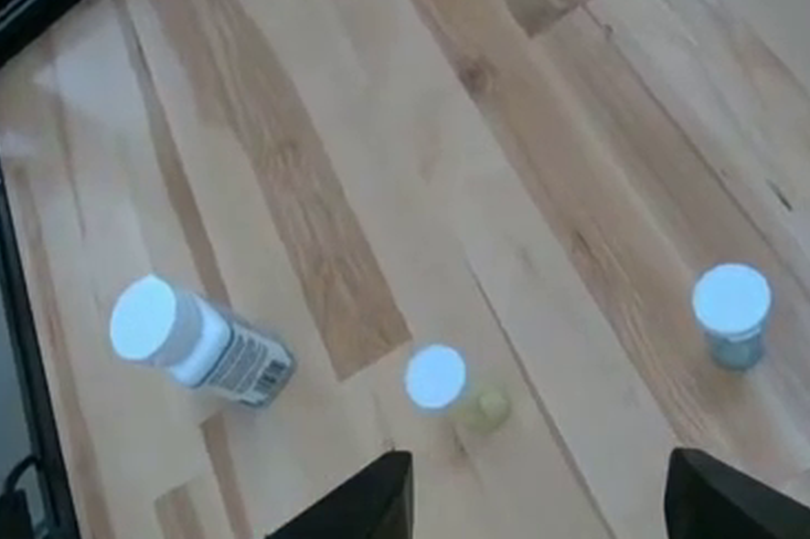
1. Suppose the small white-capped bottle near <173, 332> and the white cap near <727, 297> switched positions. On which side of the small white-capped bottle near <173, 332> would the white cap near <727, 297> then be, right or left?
Left.
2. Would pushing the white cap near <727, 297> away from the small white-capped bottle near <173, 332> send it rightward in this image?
Yes.
